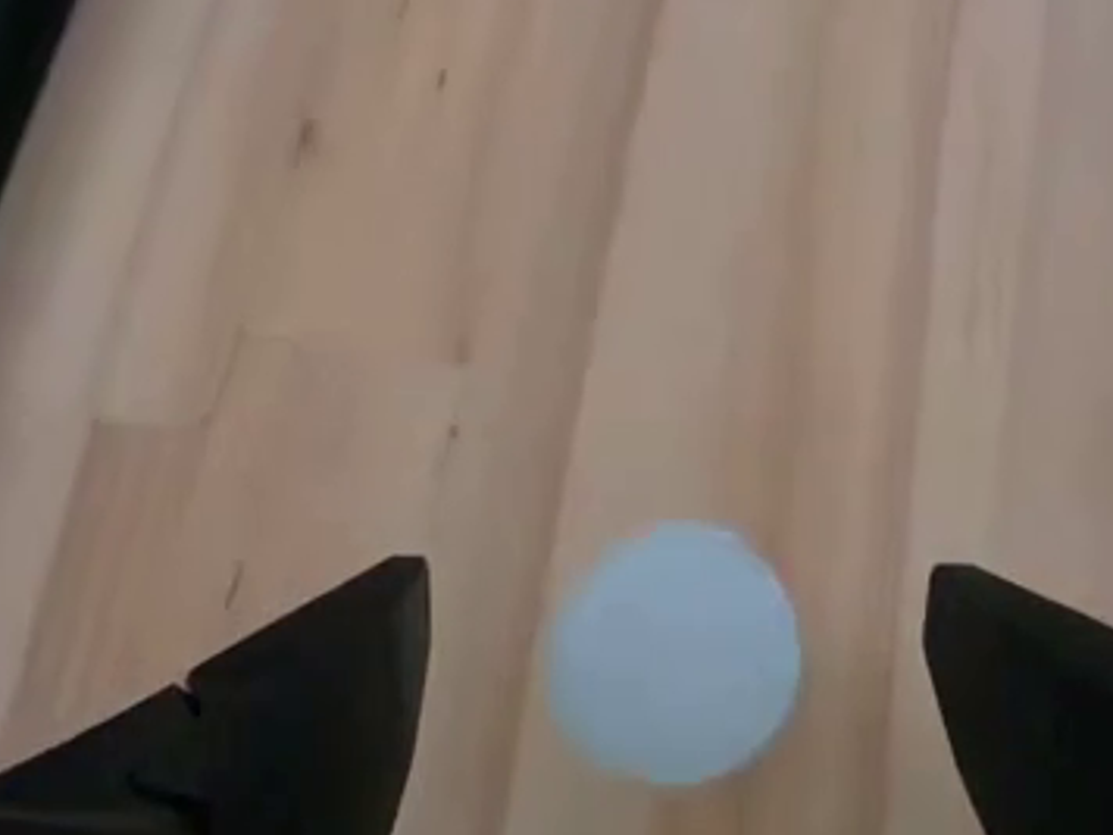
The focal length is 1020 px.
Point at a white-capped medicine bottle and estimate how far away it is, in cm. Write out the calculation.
Pixel: (673, 655)
Endpoints: (548, 653), (801, 653)
Apparent span = 801 - 548 = 253 px
Real span ≈ 2.5 cm
Distance = focal length · real span / apparent span = 1020 · 2.5 / 253 = 10.1 cm
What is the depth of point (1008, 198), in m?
0.171
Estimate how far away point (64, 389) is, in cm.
18.7
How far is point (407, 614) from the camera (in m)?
0.095
